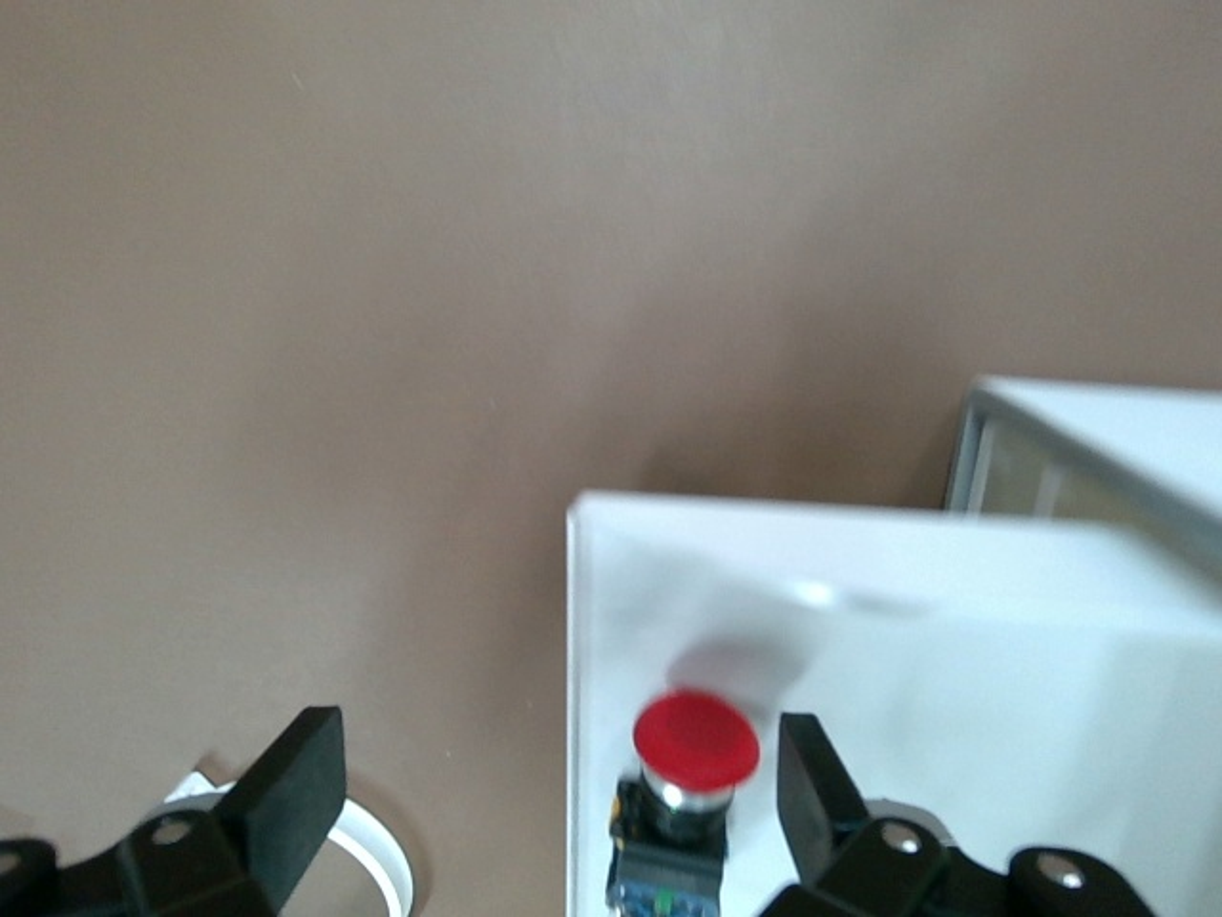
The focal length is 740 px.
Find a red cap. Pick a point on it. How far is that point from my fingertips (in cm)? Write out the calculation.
Where the fingertips would meet: at (567, 730), depth ~ 16.4 cm
Red cap: at (694, 740), depth ~ 22.3 cm
Ahead = object depth - fingertip depth = 22.3 - 16.4 = 5.9 cm
Right of the fingertips ~ 3.4 cm
Down from the fingertips ~ 2.4 cm
Distance = sqrt(ahead**2 + right**2 + down**2) = sqrt(5.9**2 + 3.4**2 + 2.4**2) = 7.2 cm
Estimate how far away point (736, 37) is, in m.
0.305
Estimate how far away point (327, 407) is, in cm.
37.6
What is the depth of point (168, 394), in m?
0.382
